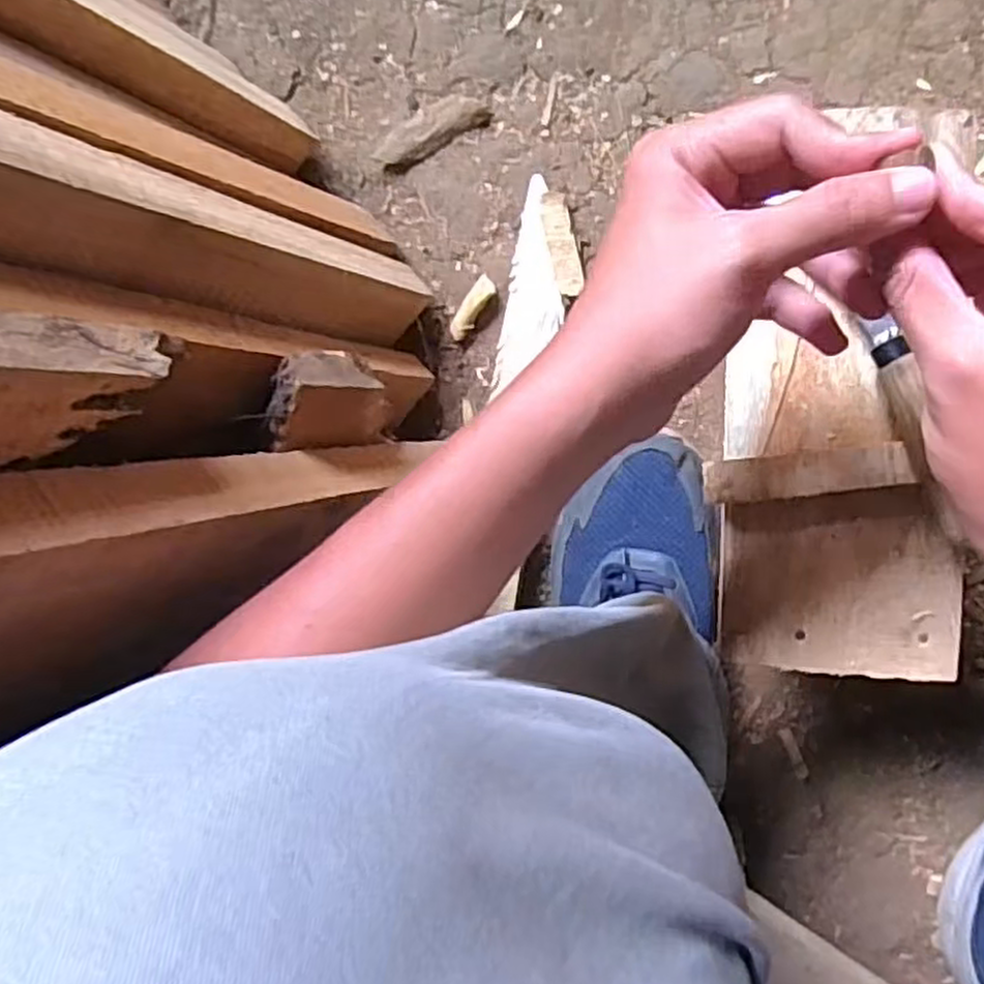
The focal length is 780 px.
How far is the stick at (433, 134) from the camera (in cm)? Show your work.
Opposite edges: (375, 160), (484, 100)
Real size ≈ 8.5 cm
Size in the image = sqrt((484 - 375)^2 + (160 - 100)^2) = 124 px
Distance from the camera = focal length * real size / size in the image = 780 * 8.5 / 124 = 53.5 cm
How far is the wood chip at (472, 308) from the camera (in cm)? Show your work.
Opposite edges: (491, 279), (451, 340)
Real size ≈ 5.1 cm
Size in the image = sqrt((491 - 451)^2 + (340 - 279)^2) = 73 px
Distance from the camera = focal length * real size / size in the image = 780 * 5.1 / 73 = 54.5 cm
